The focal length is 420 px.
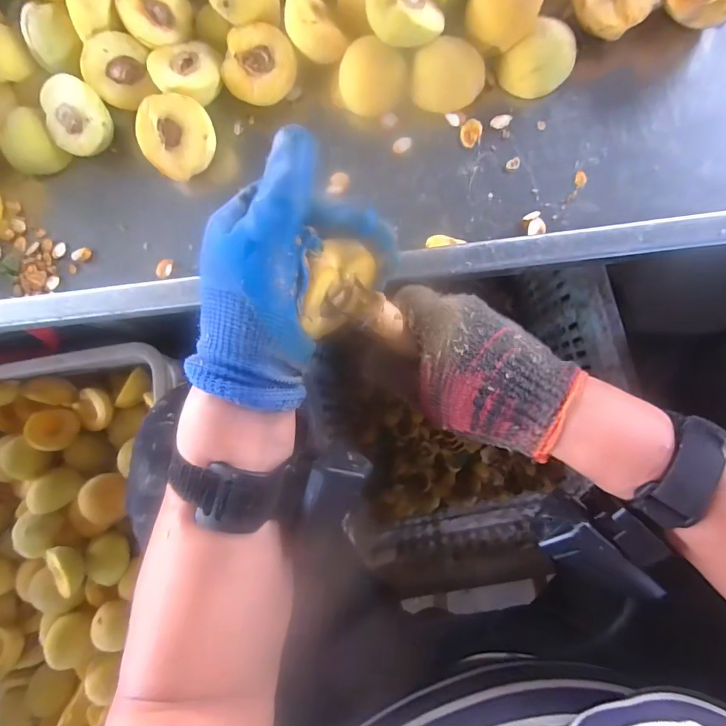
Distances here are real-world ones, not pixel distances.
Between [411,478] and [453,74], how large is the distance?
52.9 cm

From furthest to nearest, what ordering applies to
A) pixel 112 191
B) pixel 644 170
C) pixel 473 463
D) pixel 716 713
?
pixel 473 463 > pixel 112 191 > pixel 644 170 > pixel 716 713

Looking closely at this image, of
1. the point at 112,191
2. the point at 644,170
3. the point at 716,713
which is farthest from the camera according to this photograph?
the point at 112,191

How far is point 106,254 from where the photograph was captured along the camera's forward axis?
1.268ft

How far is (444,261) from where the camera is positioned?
0.290m

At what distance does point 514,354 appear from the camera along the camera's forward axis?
22.9 centimetres

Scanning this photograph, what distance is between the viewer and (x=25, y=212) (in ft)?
1.325

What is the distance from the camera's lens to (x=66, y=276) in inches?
15.30

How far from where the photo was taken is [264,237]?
0.197 metres

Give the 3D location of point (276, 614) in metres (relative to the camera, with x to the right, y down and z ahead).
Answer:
(-0.052, 0.152, 0.255)

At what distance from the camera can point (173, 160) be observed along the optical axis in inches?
14.34

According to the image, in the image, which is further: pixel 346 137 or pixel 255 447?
pixel 346 137

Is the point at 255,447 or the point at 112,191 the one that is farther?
the point at 112,191

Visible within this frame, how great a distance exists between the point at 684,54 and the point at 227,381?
44.5cm

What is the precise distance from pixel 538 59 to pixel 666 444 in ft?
0.986

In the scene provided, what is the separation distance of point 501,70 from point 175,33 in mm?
288

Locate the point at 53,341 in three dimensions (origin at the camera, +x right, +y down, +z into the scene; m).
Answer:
(-0.410, -0.029, 0.560)

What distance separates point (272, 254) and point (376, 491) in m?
0.529

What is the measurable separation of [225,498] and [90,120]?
0.356 meters

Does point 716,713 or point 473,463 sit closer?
point 716,713

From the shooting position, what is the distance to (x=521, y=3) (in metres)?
0.314

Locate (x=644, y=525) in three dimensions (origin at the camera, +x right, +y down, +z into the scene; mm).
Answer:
(143, 83, 215)

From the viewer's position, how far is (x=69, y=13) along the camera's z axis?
0.345 metres
